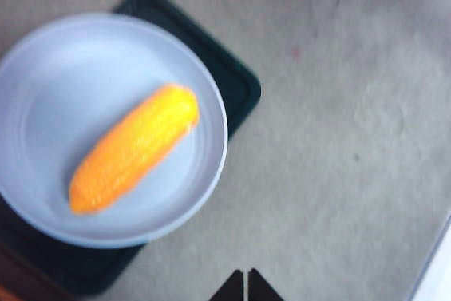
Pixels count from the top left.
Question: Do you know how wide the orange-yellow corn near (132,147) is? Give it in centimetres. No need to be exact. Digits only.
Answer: 5

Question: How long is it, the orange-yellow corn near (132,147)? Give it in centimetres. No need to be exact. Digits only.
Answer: 15

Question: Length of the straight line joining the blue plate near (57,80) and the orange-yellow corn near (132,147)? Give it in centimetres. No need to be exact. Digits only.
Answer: 11

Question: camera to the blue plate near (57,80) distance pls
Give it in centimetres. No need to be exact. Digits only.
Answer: 34

